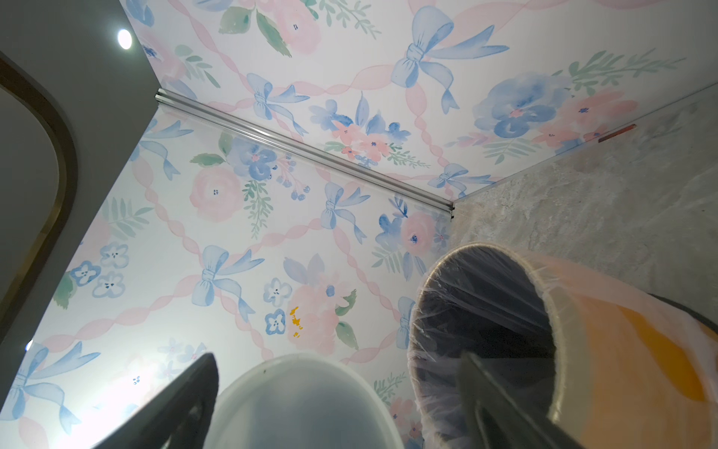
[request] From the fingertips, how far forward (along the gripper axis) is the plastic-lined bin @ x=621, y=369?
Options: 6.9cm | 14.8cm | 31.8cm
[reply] 6.9cm
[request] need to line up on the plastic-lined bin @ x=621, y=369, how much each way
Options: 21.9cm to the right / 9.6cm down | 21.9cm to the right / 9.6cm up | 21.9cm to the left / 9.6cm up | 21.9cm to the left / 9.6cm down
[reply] 21.9cm to the right / 9.6cm down
